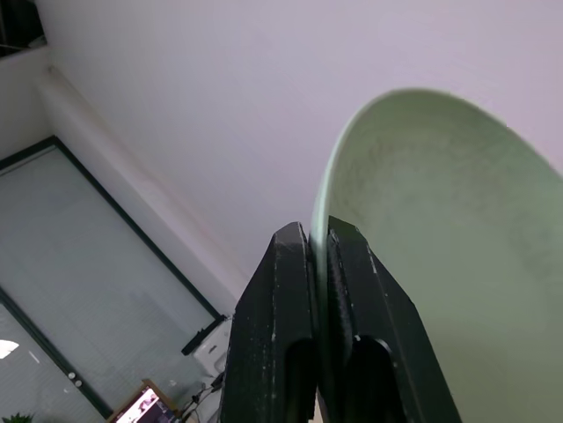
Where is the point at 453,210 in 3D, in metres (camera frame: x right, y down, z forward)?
(0.084, 0.000, 0.166)

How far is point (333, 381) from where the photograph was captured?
0.066 meters

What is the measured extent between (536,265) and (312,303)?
16.6 cm

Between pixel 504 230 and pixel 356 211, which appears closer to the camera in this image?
pixel 356 211

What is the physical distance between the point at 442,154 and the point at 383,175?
0.145 ft

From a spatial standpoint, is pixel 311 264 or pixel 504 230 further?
pixel 504 230

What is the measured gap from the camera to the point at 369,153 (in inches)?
5.09

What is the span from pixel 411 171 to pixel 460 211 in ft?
0.127

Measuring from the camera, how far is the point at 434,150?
158 millimetres

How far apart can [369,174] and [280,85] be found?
75.5 centimetres

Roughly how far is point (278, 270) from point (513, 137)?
16.1 cm

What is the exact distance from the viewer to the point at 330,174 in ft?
0.303

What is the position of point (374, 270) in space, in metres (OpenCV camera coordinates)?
(0.020, 0.012, 0.070)

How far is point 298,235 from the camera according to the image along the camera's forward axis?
7.9cm

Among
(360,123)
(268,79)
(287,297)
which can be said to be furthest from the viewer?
(268,79)

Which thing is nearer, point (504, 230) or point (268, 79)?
point (504, 230)

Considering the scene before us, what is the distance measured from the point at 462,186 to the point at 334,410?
13.9 centimetres

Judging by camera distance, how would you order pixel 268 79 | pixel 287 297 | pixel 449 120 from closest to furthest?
pixel 287 297 → pixel 449 120 → pixel 268 79

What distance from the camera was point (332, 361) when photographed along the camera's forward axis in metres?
0.067

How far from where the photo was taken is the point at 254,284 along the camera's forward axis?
0.232 feet

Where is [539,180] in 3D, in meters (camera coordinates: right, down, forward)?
(0.133, -0.016, 0.175)

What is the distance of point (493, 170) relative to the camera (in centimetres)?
17.3

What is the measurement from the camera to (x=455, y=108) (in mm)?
156
